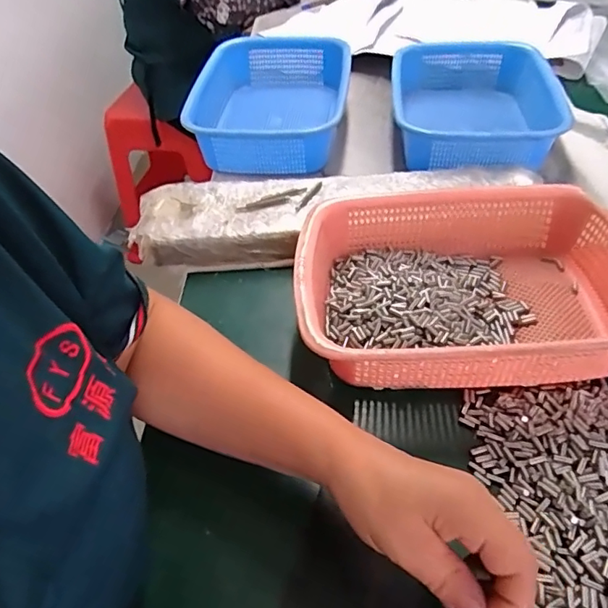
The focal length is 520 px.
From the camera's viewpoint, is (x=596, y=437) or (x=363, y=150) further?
(x=363, y=150)

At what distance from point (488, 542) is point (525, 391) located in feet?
0.65

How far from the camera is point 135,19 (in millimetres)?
1224

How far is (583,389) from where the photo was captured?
0.43 m

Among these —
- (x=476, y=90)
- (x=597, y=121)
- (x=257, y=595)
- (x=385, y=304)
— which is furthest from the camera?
(x=476, y=90)

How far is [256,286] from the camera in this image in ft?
1.79

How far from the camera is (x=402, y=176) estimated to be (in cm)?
61.3

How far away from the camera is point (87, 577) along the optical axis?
239 millimetres

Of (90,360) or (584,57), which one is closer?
(90,360)

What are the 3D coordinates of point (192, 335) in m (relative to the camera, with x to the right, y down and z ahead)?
(-0.082, 0.024, 0.377)

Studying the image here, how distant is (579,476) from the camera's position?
36.7 cm

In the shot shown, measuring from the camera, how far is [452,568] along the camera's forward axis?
0.867 ft

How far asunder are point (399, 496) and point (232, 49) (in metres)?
0.74

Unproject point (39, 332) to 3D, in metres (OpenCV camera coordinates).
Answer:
(-0.126, 0.014, 0.244)

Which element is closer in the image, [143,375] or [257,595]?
[257,595]

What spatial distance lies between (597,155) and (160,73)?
3.279 feet

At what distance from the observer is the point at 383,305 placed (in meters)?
0.47

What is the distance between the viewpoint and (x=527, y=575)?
0.806 ft

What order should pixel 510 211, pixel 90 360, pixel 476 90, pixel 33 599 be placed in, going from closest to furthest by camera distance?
pixel 33 599 < pixel 90 360 < pixel 510 211 < pixel 476 90

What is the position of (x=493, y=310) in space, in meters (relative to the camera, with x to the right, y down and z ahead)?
(0.180, 0.008, 0.496)

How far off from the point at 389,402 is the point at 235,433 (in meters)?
0.16

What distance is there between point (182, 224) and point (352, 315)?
8.68 inches

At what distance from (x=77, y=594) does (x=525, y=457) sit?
31.4cm
